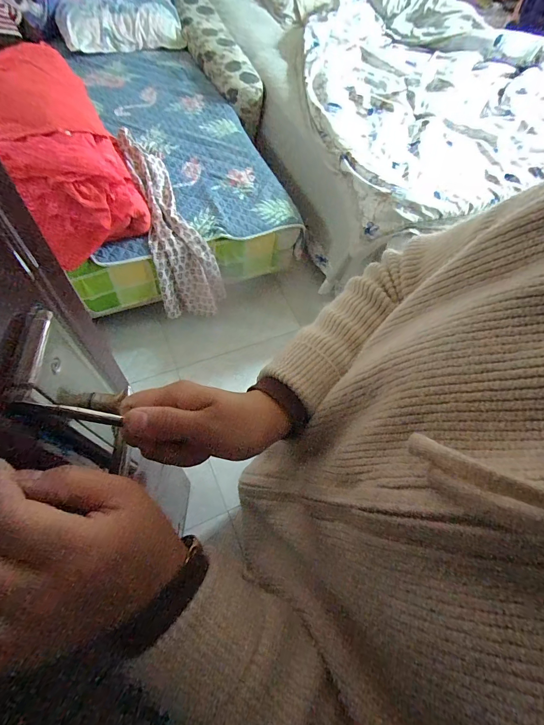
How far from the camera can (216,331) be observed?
1.480 m

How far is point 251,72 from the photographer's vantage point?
1547 millimetres

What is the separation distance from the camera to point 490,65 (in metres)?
1.647

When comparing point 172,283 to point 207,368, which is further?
point 207,368

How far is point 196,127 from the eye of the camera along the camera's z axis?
4.646 ft

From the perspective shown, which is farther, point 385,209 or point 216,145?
point 216,145

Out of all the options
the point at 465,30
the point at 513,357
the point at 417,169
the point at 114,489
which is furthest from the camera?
the point at 465,30

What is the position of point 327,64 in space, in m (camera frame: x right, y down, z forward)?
(0.256, -1.384, 1.532)

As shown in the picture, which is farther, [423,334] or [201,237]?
[201,237]

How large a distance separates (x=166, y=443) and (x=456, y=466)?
17.0cm

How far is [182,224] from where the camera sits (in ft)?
3.704

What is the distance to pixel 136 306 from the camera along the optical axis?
4.243 ft

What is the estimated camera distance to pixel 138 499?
19.2 cm

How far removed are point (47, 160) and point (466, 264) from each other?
1053mm

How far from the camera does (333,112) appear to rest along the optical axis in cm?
135.8

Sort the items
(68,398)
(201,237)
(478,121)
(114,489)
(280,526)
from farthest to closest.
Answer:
(478,121) → (201,237) → (280,526) → (68,398) → (114,489)

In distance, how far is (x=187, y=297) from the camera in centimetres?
127.5

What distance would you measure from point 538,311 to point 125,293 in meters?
1.260

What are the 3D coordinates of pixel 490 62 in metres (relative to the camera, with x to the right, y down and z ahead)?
(1.096, -1.507, 1.654)

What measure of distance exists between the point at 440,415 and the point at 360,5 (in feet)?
8.341

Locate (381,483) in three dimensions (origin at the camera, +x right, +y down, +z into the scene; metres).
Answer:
(0.058, 0.064, 0.174)

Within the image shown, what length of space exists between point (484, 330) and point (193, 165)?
144.4 cm

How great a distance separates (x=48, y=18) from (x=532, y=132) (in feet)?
7.222
